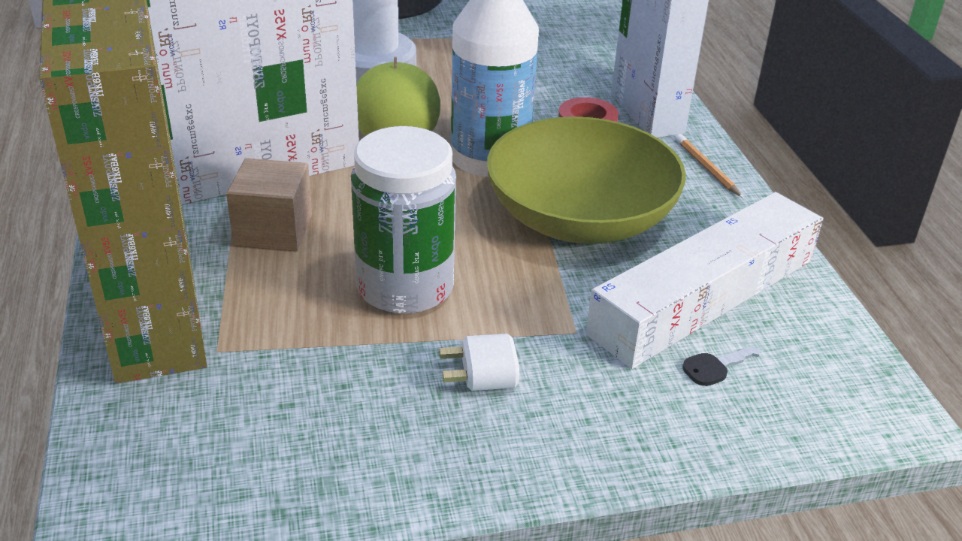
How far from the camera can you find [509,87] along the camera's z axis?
2.703 feet

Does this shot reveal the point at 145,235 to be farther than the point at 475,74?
No

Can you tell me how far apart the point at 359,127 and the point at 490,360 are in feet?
0.99

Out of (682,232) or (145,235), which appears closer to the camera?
(145,235)

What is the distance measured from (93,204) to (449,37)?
569mm

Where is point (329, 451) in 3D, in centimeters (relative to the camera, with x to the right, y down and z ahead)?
(-9.1, 10.8, 62.6)

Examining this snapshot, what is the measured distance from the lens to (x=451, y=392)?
0.67 metres

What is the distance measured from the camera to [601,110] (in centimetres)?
93.8

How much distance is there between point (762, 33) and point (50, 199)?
1.94 meters

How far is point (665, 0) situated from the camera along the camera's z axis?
2.824ft

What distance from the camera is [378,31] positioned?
951 millimetres

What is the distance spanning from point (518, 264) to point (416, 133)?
138mm

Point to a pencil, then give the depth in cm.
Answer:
[708, 164], 88.8 cm

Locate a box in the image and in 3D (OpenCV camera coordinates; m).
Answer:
[700,278], at (0.148, 0.005, 0.705)

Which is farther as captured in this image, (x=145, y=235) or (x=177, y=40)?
(x=177, y=40)

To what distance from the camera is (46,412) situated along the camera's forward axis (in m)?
1.71

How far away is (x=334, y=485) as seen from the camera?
60.5cm

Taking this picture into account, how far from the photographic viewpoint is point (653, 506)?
1.976ft

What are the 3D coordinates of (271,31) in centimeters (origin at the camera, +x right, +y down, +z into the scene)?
(-15.5, -17.7, 77.5)
